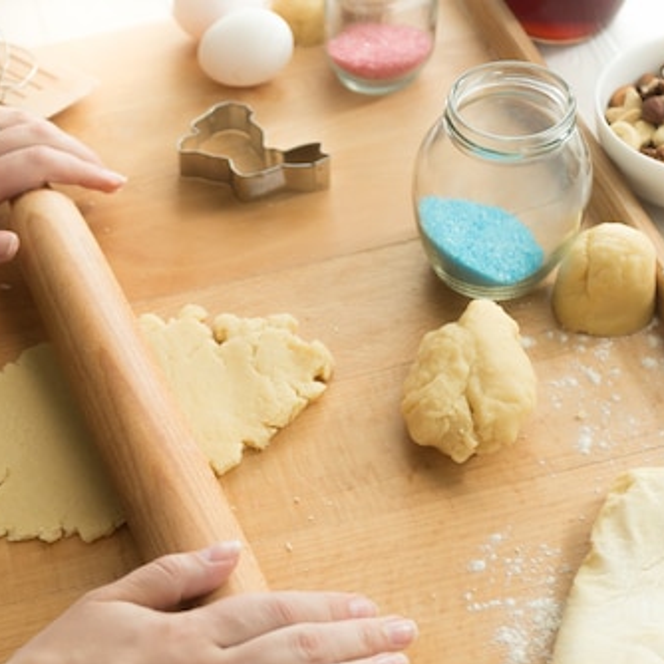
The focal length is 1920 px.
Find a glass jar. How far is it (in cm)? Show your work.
Pixel: (501, 179)
Opposite edges: (480, 297), (523, 62)
Size in pixels = sqrt((523 - 480)^2 + (297 - 62)^2) = 239 px
True size ≈ 11.4 cm
Depth = focal length * true size / size in pixels = 1920 * 11.4 / 239 = 91.6 cm
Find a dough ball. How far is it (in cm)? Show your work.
Pixel: (470, 384)
Opposite edges: (446, 454), (499, 307)
Size in pixels = sqrt((499 - 446)^2 + (454 - 307)^2) = 156 px
True size ≈ 7.0 cm
Depth = focal length * true size / size in pixels = 1920 * 7.0 / 156 = 86.2 cm
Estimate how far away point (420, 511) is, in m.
0.861
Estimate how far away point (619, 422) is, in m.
0.882
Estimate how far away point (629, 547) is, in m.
0.825
